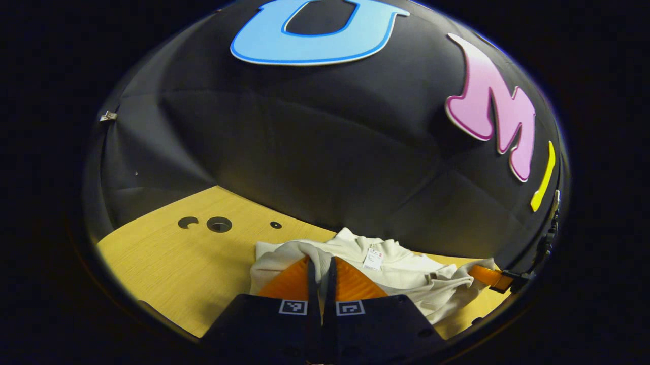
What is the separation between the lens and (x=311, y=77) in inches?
6.95

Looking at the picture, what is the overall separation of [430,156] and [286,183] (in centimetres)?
25.2

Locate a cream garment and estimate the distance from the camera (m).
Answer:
(401,276), 0.250 m

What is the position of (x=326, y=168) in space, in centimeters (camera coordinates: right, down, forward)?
(0.3, -3.2, 25.5)

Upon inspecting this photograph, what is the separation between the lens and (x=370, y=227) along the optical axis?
0.314m

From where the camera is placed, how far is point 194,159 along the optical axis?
32.1 centimetres

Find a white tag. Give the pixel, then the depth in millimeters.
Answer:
(373,259), 287 millimeters

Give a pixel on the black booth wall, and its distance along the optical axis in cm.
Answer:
(325, 152), 23.9 cm

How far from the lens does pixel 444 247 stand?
0.996 ft

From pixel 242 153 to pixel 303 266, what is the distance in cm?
26.1

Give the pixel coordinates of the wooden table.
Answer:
[172,264]

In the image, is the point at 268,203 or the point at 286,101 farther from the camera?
the point at 268,203

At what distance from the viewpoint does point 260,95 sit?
0.203 metres

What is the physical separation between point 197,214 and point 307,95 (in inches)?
13.02

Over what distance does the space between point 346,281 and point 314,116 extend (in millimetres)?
221

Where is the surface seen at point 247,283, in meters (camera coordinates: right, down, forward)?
(-0.110, 0.157, 0.172)

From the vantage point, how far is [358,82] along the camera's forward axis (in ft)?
0.557

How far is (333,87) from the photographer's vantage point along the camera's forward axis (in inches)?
7.11

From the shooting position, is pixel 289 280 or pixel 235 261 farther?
pixel 235 261

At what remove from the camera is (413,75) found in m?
0.143

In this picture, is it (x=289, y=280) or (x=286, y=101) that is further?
(x=286, y=101)
